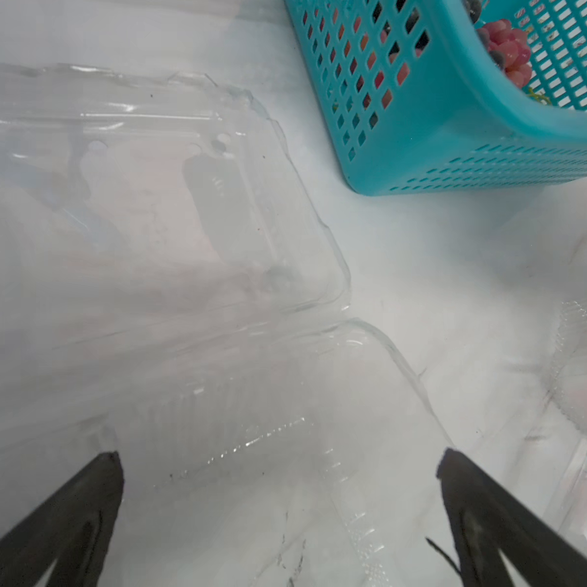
- How far must the end effector travel sideways and vertically to aim directly at the teal basket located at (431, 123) (mm)? A rough figure will do.
- right by 62 millimeters, up by 83 millimeters
- Along the approach direction, how far is the teal basket past the fingertips (mm)? A rough figure will do.
- 89 millimeters
